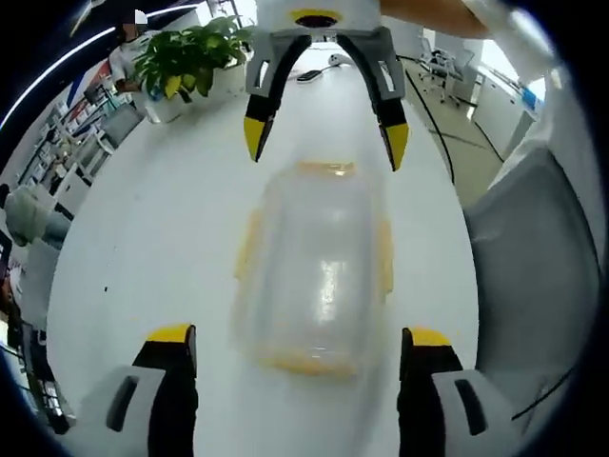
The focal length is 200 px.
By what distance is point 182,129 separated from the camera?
1.502ft

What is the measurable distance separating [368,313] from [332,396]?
9.4 centimetres

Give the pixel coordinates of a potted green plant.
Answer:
[190,57]

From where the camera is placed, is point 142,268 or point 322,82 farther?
point 322,82

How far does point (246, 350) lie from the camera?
0.594 ft

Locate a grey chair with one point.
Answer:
(533, 257)

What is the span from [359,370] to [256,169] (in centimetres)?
30.8

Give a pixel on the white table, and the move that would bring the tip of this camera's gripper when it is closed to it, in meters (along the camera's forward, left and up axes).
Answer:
[143, 238], offset (0.152, 0.279, 0.045)

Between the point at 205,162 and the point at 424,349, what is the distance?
0.417m

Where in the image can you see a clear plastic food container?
[314,267]

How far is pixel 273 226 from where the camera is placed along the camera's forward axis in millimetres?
250

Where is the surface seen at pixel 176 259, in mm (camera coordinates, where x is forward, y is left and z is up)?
(245, 178, -34)

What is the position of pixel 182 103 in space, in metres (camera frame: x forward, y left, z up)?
(0.501, 0.421, 0.464)

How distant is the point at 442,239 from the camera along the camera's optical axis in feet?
0.691

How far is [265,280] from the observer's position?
217mm

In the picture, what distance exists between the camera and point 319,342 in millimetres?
179

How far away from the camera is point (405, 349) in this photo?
7.8 cm

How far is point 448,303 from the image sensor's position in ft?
0.571

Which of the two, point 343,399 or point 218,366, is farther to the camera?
point 218,366

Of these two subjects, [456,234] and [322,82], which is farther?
[322,82]

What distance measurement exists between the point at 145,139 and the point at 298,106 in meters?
0.588
